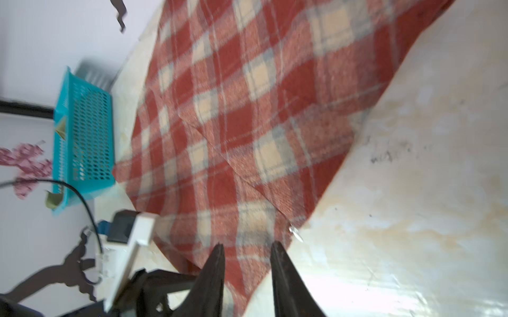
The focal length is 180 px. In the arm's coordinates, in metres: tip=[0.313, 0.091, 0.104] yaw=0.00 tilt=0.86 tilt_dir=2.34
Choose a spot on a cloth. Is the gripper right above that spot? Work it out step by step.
Cloth: pixel (233, 123)
Where the gripper would land: (313, 221)
Offset right in the picture ≈ -0.099 m
Offset up in the picture ≈ 0.105 m
Picture right, in the arm's axes = (cos(yaw), sin(yaw)) = (cos(0.00), sin(0.00)) = (1.000, 0.000)
Picture up, in the arm's axes = (-sin(yaw), cos(yaw)) = (0.000, 1.000)
Move = offset right × picture right + offset up × picture up = -0.099 × (1.000, 0.000) + 0.105 × (0.000, 1.000) = (-0.099, 0.105) m
Target = tip + move = (0.313, 0.091) + (-0.099, 0.105) = (0.214, 0.196) m
Length of the move = √((-0.099)² + 0.105²) = 0.144 m
Lined up (within 0.02 m)? 0.144 ≥ 0.02, so no
